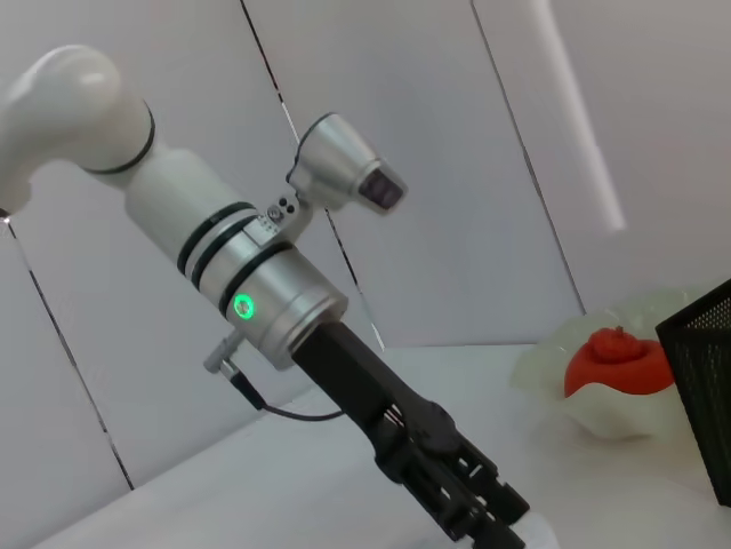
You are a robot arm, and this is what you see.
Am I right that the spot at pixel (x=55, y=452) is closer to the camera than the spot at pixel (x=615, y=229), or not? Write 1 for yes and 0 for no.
0
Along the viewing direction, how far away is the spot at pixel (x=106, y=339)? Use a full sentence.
The z-distance from the camera to the spot at pixel (x=106, y=339) is 36.0 inches.
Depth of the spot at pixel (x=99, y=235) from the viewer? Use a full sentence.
Looking through the camera, the spot at pixel (x=99, y=235) is about 36.1 inches away.
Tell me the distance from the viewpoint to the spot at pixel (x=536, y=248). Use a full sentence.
Along the camera's viewing axis, the spot at pixel (x=536, y=248) is 29.8 inches out.
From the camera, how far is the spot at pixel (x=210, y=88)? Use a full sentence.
The camera is separated from the spot at pixel (x=210, y=88) by 39.1 inches.
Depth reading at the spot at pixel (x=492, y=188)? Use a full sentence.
The distance from the camera to the spot at pixel (x=492, y=188) is 30.5 inches.
